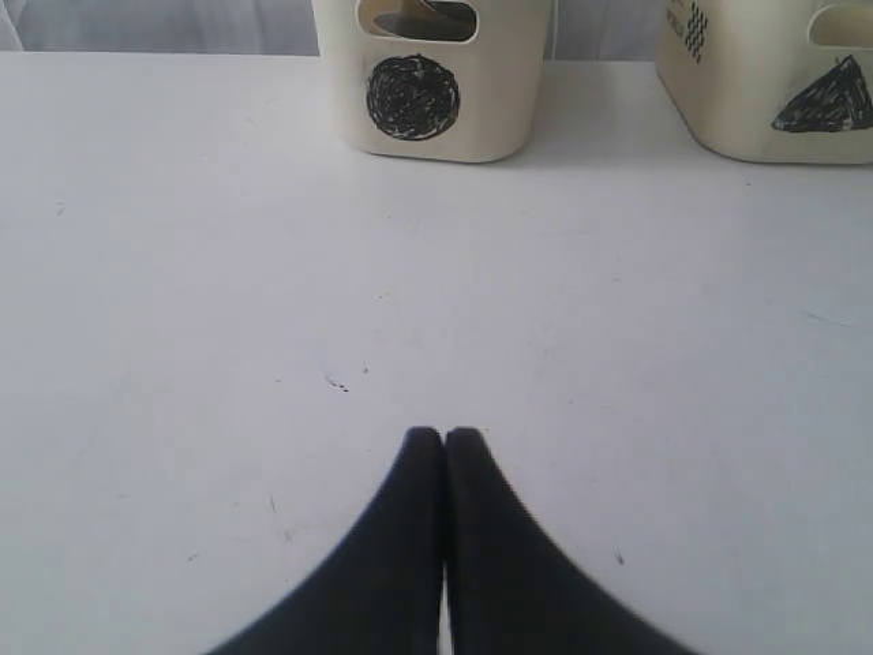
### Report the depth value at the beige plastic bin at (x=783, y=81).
about 445 millimeters

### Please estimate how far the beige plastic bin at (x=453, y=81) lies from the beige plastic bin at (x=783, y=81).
about 217 millimeters

